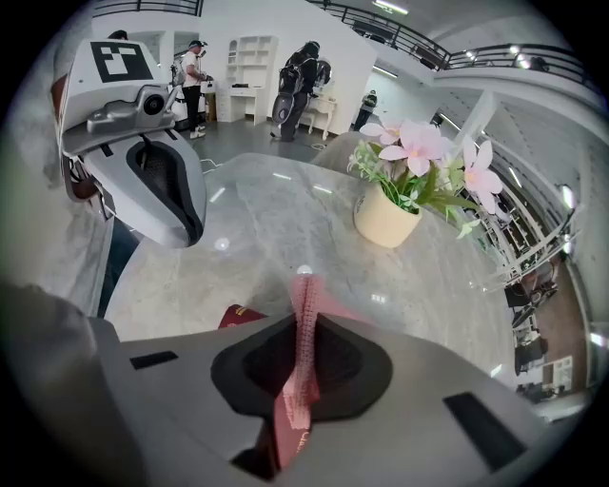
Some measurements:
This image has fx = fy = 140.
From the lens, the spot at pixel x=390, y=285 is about eight inches away.
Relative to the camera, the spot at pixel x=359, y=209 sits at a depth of ten inches.
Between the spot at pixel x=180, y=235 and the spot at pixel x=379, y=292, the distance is nine inches.
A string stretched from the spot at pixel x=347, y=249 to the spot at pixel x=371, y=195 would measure four inches.
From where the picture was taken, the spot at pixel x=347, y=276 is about eight inches away.
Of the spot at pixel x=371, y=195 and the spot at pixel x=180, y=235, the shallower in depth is the spot at pixel x=180, y=235.
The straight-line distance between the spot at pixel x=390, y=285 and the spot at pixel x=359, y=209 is five inches.
